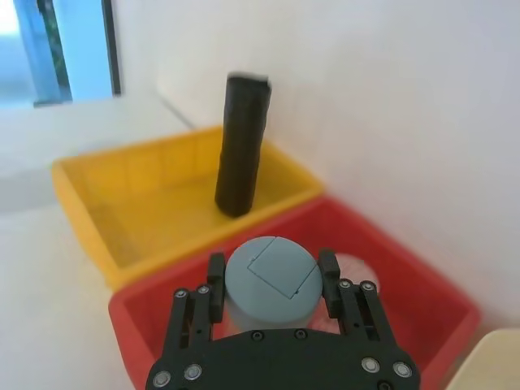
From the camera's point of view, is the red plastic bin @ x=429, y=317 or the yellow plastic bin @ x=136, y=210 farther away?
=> yellow plastic bin
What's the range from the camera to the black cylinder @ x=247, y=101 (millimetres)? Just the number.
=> 298
